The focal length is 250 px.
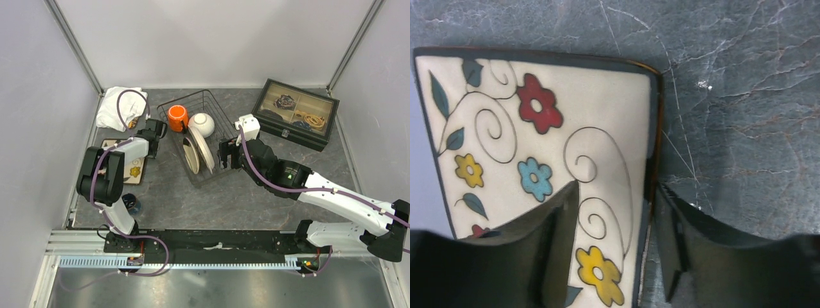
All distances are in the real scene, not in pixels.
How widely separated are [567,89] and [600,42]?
3.3 centimetres

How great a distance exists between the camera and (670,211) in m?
0.097

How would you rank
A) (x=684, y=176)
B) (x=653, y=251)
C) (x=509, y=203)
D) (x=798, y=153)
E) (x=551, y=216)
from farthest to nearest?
1. (x=509, y=203)
2. (x=653, y=251)
3. (x=684, y=176)
4. (x=798, y=153)
5. (x=551, y=216)

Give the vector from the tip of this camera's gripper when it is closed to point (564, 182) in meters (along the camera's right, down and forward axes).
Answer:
(-0.033, -0.001, 0.013)

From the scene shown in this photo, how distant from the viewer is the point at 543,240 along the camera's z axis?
0.250 feet

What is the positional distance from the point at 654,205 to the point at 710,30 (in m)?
0.092

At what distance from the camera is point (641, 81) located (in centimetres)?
12.4

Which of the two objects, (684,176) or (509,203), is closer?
(684,176)

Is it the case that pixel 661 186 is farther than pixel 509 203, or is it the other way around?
pixel 509 203

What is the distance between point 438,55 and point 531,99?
80 mm

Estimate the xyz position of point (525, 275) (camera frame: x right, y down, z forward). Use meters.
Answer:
(-0.024, 0.030, 0.063)

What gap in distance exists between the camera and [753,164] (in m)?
0.123

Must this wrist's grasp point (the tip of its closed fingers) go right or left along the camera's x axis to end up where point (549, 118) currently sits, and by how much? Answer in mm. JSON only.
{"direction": "left", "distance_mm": 40}

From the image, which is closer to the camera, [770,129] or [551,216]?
[551,216]

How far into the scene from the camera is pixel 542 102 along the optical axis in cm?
14.9

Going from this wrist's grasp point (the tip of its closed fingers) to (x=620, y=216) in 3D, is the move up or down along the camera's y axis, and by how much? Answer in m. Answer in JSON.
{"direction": "down", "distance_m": 0.019}

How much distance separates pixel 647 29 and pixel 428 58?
15.5 centimetres

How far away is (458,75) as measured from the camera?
16.8 centimetres

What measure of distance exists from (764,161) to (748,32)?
5.9cm

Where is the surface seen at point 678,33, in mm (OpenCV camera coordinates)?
(29, -59, 121)

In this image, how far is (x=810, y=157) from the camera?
11.1 centimetres

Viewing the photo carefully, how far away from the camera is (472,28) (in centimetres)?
18.4

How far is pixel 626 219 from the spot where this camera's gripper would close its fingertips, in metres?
0.021

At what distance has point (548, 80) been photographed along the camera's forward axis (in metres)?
0.142

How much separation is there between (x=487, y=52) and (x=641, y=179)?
0.123 meters

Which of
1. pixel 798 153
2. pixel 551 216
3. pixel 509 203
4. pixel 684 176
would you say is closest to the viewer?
pixel 551 216

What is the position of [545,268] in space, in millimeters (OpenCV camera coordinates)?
(-23, 36, 79)
